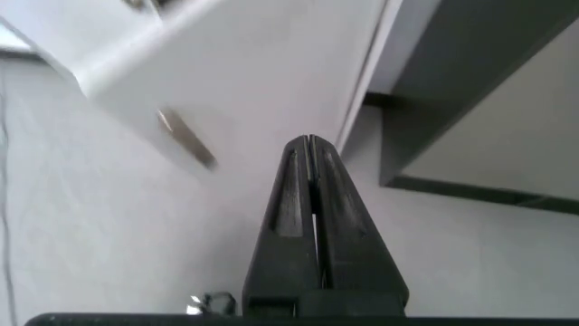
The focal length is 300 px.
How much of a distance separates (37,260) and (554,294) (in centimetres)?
170.0

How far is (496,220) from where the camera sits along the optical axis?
0.95 metres

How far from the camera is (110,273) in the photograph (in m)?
0.99

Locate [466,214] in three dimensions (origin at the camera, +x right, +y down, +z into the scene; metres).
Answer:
(0.584, 0.169, 0.952)

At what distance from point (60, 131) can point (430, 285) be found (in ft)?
4.62

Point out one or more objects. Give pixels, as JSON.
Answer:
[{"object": "handle", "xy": [185, 137]}]

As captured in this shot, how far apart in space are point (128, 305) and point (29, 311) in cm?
33.1

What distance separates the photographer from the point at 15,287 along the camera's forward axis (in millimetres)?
1004

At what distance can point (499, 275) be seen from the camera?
0.92 metres

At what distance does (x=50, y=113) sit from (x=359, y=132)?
1180 mm

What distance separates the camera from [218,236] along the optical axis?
3.240 ft

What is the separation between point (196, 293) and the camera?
0.96m

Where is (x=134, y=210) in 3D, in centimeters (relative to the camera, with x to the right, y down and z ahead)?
(-53.2, 16.8, 102.4)

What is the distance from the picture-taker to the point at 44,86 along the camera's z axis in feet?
3.74

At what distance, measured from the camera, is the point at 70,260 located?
101.1 cm
